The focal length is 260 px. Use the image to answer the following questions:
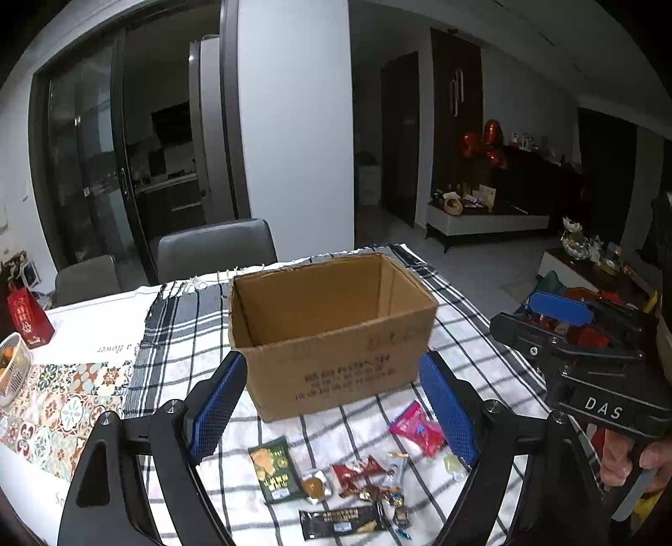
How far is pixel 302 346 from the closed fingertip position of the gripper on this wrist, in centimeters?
12.1

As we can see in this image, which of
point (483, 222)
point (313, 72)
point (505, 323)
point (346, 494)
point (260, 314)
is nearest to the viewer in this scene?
point (505, 323)

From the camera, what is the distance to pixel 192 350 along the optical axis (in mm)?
425

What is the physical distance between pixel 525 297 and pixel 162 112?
14.716 ft

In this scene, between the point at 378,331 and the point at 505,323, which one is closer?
the point at 505,323

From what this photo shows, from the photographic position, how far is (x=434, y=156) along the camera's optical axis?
2.170 m

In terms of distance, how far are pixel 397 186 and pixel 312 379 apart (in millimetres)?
3202

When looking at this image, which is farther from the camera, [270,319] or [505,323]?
[270,319]

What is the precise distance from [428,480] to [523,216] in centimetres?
317.4

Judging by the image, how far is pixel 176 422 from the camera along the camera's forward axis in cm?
6.3

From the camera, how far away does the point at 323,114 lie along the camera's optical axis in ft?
3.744

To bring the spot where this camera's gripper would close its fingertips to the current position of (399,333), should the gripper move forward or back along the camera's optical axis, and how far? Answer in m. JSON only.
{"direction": "forward", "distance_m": 0.148}

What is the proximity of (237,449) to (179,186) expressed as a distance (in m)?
3.376

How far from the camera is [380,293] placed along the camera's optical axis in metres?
0.429

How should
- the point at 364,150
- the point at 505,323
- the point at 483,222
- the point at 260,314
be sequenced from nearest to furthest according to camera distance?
the point at 505,323 → the point at 260,314 → the point at 483,222 → the point at 364,150

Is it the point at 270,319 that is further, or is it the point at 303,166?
the point at 303,166

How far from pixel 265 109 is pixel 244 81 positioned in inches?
8.08

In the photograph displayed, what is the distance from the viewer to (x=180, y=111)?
91.39 inches

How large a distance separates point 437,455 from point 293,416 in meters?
0.199

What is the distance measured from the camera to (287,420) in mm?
314

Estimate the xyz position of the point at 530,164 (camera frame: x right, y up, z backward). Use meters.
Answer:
(2.424, 1.490, -2.216)

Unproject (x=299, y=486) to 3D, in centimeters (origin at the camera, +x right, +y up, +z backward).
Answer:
(-3.8, -22.8, -22.7)

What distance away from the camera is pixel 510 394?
1.030ft

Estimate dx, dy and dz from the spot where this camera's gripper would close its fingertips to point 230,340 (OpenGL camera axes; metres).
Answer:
(-0.101, -0.020, -0.109)

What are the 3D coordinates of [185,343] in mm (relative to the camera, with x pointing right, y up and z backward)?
(-289, -114, -440)

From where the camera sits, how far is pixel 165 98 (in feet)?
6.984

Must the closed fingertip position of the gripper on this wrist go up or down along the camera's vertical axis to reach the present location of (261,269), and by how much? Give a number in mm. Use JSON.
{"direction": "up", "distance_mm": 78}
